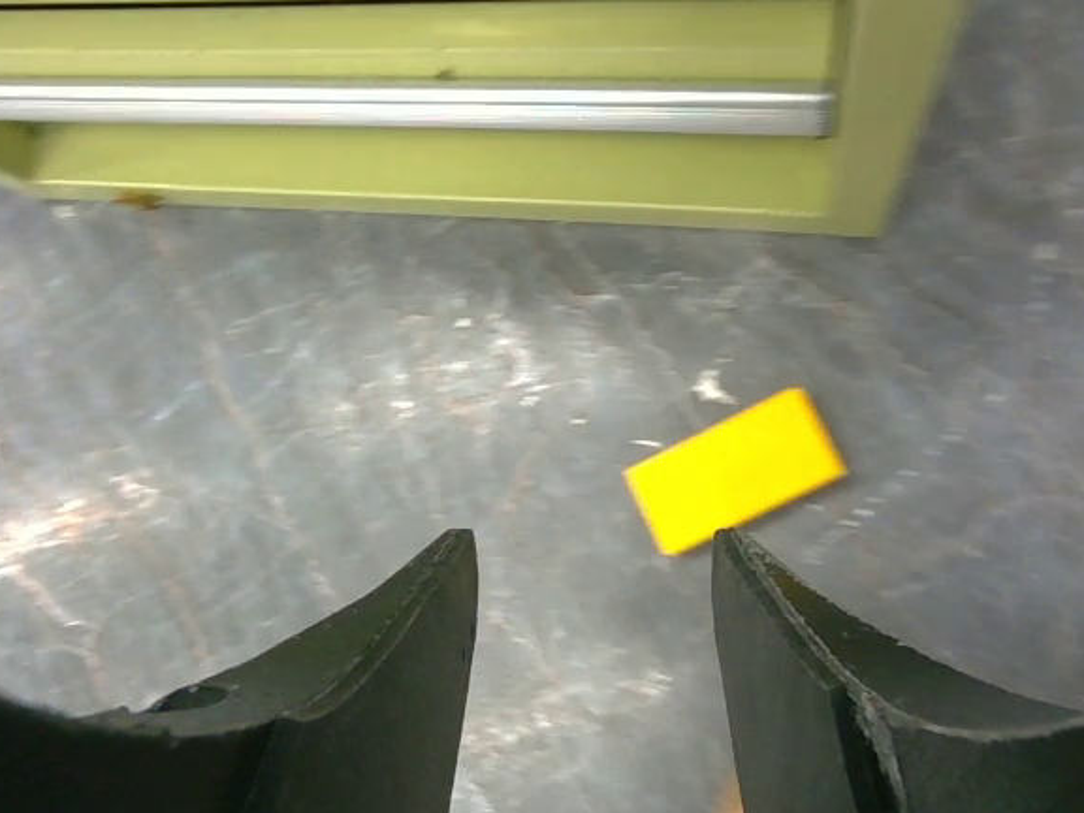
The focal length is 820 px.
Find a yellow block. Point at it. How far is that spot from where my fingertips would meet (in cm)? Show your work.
Where the fingertips would meet: pixel (593, 546), depth ≈ 15.0 cm
Yellow block: pixel (748, 465), depth ≈ 21.0 cm
Forward = object depth - fingertip depth = 21.0 - 15.0 = 6.0 cm
Right of the fingertips ≈ 3.9 cm
Down from the fingertips ≈ -1.4 cm
Total distance = √(forward² + right² + down²) = √(6.0² + 3.9² + (-1.4)²) = 7.3 cm
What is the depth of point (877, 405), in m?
0.21
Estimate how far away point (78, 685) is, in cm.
26.6
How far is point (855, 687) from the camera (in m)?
0.08
